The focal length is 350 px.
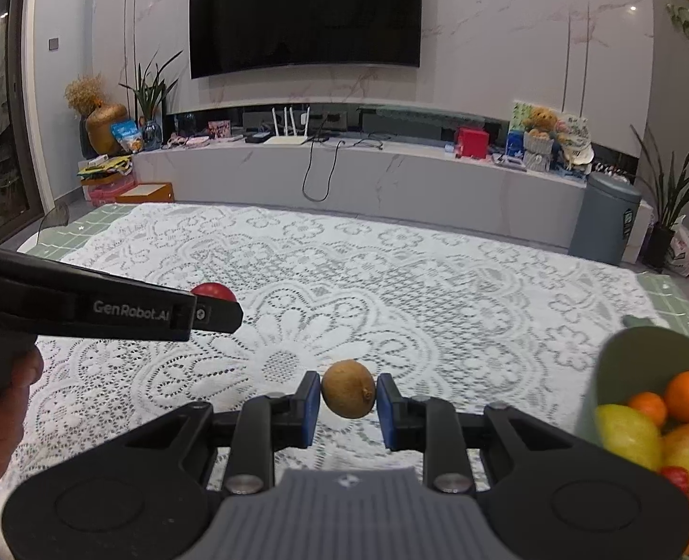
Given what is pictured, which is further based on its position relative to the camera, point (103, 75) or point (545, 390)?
point (103, 75)

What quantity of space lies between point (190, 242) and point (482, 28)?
1.599m

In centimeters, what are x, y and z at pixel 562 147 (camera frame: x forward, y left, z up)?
(136.5, -101.8, 63.7)

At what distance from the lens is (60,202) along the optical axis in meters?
2.061

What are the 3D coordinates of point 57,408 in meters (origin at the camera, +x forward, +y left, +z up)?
(0.222, 0.254, -0.108)

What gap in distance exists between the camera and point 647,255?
1312mm

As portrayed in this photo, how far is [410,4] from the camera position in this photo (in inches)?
47.53

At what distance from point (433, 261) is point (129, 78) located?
247.0 centimetres

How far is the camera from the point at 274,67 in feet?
5.032

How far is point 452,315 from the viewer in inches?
13.54

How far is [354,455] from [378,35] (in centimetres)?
166.1

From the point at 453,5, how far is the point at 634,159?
3.851ft

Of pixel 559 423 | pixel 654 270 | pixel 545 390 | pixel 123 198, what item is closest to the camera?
pixel 559 423

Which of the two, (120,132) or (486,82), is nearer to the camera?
(486,82)

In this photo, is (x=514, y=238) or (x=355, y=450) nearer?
(x=355, y=450)

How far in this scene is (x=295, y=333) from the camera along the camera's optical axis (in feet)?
1.046

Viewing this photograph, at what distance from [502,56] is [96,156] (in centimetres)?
258.0

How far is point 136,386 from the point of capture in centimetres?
25.6

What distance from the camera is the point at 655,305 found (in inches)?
14.01

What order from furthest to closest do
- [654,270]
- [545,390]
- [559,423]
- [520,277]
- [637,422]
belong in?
1. [654,270]
2. [520,277]
3. [545,390]
4. [559,423]
5. [637,422]

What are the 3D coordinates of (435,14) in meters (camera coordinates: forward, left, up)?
(1.274, -0.412, 1.240)

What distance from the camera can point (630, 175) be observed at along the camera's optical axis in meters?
1.342

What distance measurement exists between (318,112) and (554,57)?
1.219m
